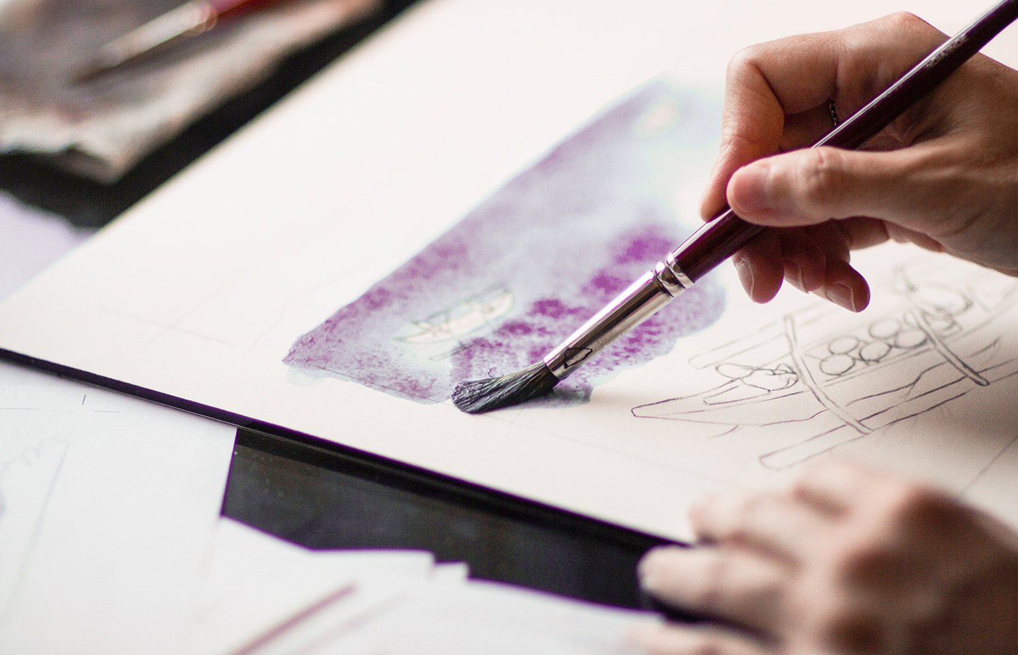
does the camera sit more than 20in from the black brush bristles
no
I'm trying to tell which is farther from the camera, the spot at pixel [97, 304] or the silver metal ferrule near [619, 317].
the spot at pixel [97, 304]
Let me check the distance from the black brush bristles near [504, 389] to the spot at pixel [537, 85].
6.7in
How far does the spot at pixel [537, 85] lie from the point of view of this shot?
16.0in
what is the distance from camera to the spot at pixel [472, 246] minus the distance to the spot at pixel [794, 540]
5.2in
